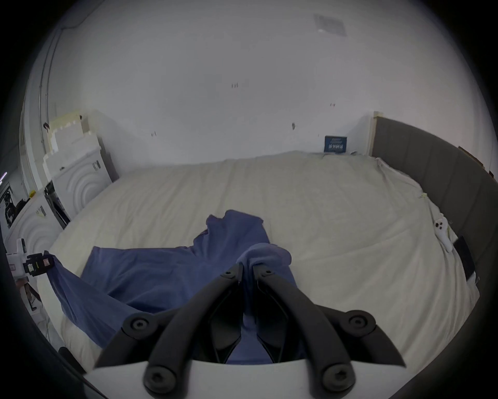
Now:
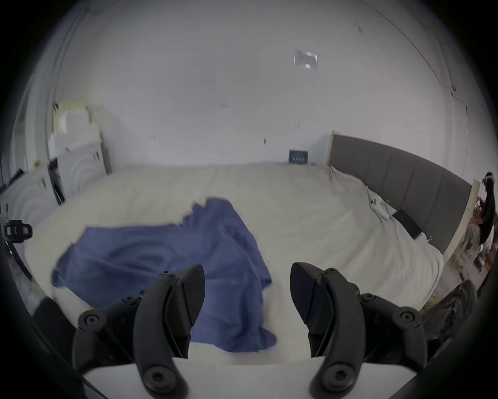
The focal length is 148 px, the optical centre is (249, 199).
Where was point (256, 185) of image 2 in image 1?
[293, 199]
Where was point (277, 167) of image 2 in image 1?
[313, 160]
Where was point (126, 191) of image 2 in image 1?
[122, 214]
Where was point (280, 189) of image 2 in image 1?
[329, 206]
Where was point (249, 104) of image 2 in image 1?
[268, 79]
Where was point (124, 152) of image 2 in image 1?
[126, 155]
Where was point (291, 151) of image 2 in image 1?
[327, 137]
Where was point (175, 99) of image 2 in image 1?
[173, 86]
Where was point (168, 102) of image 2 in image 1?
[165, 91]
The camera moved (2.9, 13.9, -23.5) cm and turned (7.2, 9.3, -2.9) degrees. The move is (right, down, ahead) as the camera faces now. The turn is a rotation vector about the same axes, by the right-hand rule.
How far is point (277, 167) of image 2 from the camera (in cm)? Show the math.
Same point in image 1: (313, 160)
Lens distortion: too large to triangulate
Depth by eye ≈ 104.1 cm
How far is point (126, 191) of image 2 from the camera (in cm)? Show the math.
Same point in image 1: (122, 214)
Lens distortion: too large to triangulate
Depth by eye ≈ 62.3 cm
